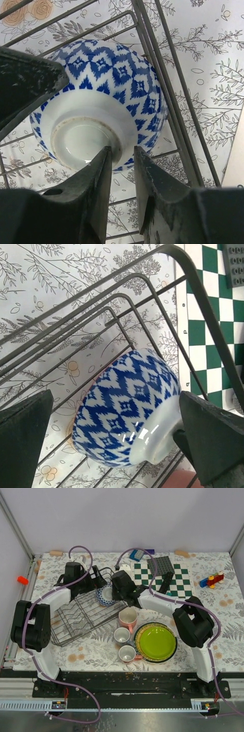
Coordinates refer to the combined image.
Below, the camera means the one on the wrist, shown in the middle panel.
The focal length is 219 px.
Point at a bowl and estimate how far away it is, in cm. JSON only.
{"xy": [124, 407], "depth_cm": 15.8}
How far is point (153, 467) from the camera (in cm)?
28.7
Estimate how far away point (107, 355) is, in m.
0.248
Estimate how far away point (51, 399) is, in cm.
14.7
